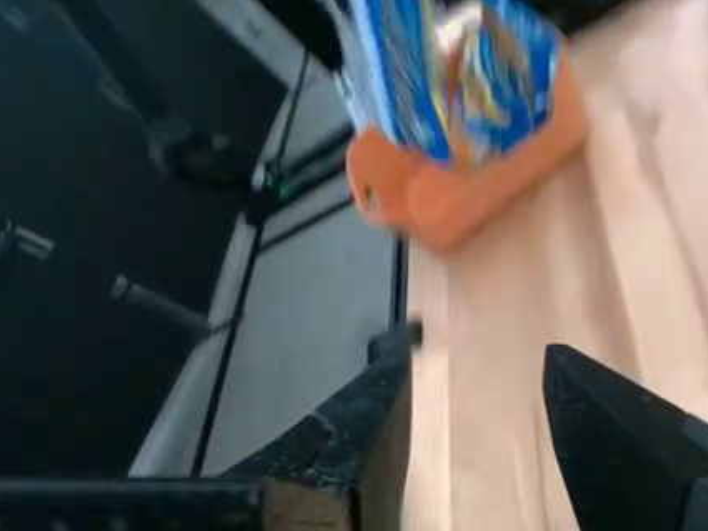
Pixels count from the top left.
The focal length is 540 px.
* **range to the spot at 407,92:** 28 cm
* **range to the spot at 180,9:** 315 cm
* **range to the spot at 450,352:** 42 cm
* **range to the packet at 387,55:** 27 cm
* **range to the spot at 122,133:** 274 cm
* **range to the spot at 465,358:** 40 cm
